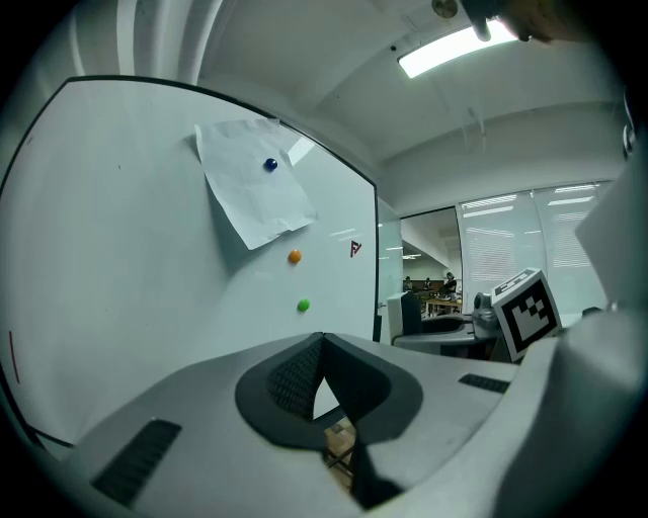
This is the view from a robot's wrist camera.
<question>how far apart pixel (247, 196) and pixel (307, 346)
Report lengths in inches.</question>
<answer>~12 inches</answer>
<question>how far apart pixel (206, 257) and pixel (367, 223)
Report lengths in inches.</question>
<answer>~21 inches</answer>
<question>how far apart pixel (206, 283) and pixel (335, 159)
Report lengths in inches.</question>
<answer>~21 inches</answer>
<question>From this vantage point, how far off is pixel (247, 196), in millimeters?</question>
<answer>~285 millimeters</answer>
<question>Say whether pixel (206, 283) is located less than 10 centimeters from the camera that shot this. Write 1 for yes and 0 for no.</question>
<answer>0</answer>
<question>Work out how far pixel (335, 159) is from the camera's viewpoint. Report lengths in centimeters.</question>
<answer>~48 centimeters</answer>
